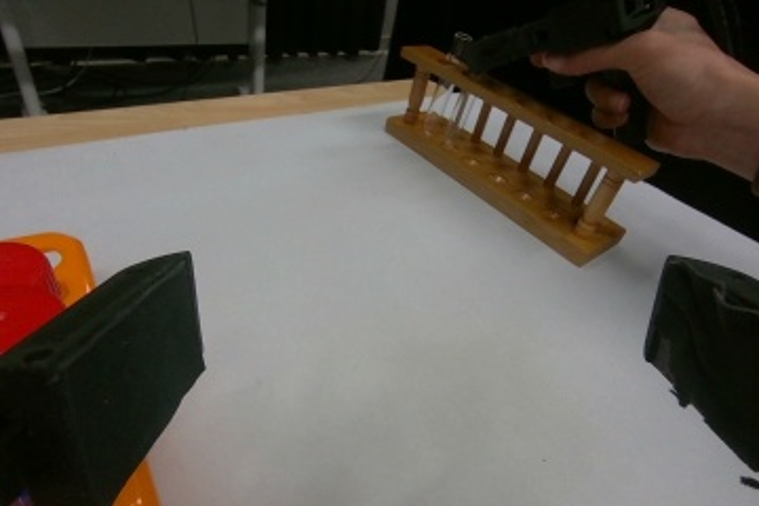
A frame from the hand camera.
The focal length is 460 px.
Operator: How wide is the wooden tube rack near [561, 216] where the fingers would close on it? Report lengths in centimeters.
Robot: roughly 9.0 centimeters
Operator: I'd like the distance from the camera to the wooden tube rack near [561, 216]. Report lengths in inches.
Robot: roughly 15.0 inches
